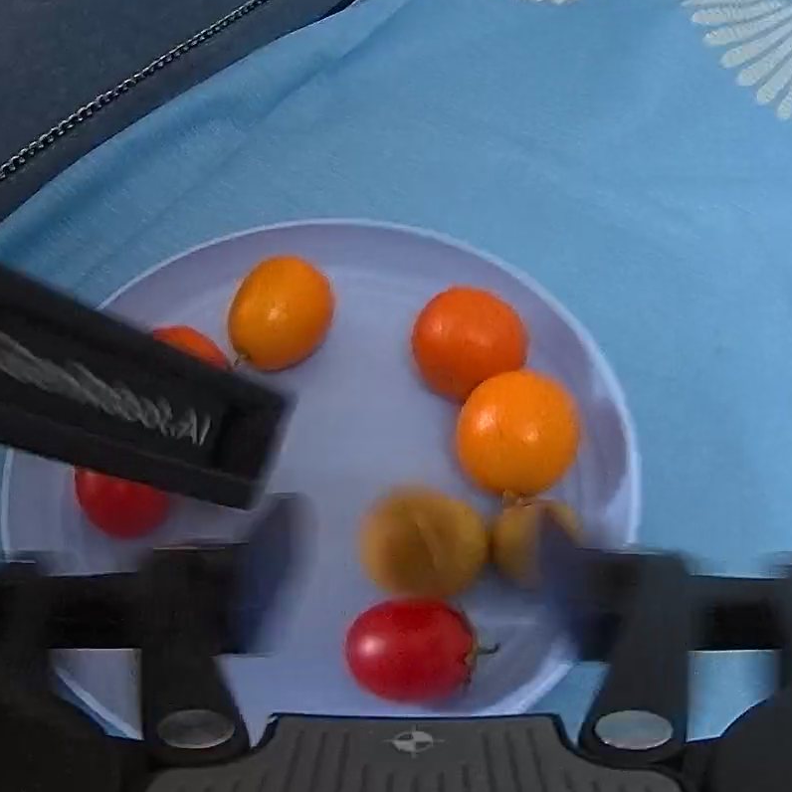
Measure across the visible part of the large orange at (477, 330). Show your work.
Real size ~ 3.6 cm
Edge pixels: (417, 366), (514, 310)
Size in the image = sqrt((514 - 417)**2 + (366 - 310)**2) = 112 px
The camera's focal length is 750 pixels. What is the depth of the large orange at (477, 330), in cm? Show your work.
Depth = focal length * real size / size in the image = 750 * 3.6 / 112 = 24.1 cm
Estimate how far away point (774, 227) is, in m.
0.302
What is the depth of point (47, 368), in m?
0.100
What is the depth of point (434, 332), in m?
0.237
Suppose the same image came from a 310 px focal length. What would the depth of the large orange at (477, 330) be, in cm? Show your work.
Depth = focal length * real size / size in the image = 310 * 3.6 / 112 = 10.0 cm
